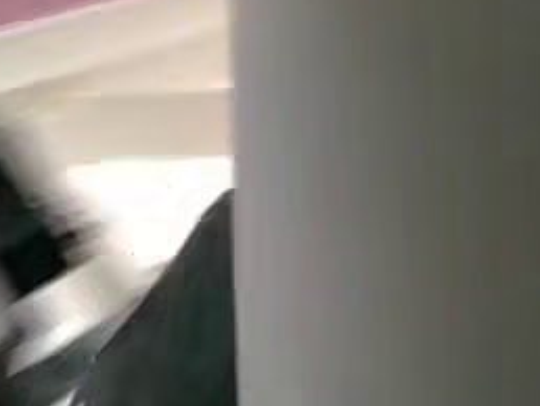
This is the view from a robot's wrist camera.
Prompt: Would pixel (442,400) be more than 100 millimetres from the camera in this shot?
(A) Yes
(B) No
Response: (B)

Prompt: Let me know the depth of pixel (333,174).
(A) 87 millimetres
(B) 61 millimetres
Response: (B)

Prompt: Let me know the depth of pixel (501,348).
(A) 92 millimetres
(B) 58 millimetres
(C) 37 millimetres
Response: (B)

Prompt: How far from pixel (440,314) is pixel (530,358)?
Response: 7 millimetres.

Prompt: Tell me how far into the scene pixel (530,358) sits, measured from the camera.
(A) 58 millimetres
(B) 96 millimetres
Response: (A)

Prompt: What is the direct line distance between pixel (333,174) and pixel (446,287)?
Response: 11 millimetres.

